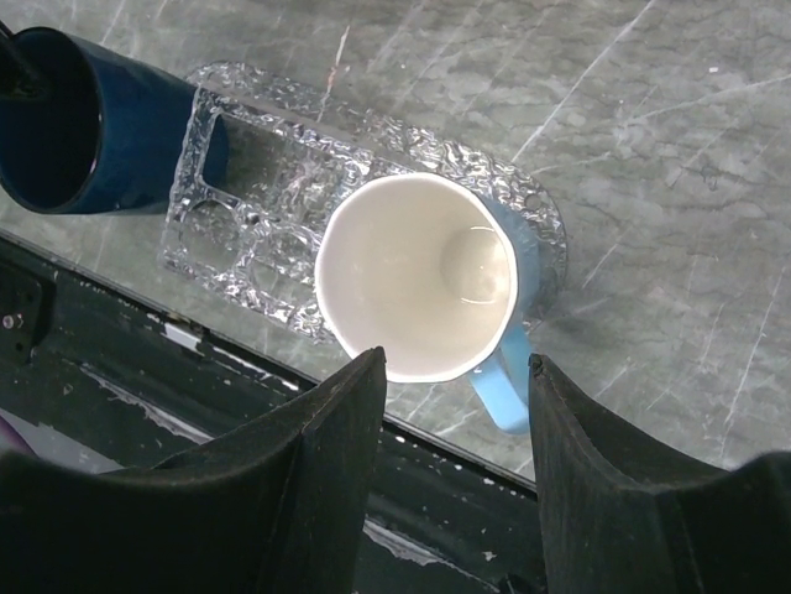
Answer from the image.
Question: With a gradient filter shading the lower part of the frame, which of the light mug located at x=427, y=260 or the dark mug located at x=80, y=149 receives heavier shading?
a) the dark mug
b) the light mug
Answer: b)

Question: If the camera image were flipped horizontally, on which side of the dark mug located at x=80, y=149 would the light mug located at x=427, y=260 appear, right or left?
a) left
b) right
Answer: a)

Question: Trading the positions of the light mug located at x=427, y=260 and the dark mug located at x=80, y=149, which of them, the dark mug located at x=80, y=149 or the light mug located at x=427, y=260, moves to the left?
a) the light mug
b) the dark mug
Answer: a)

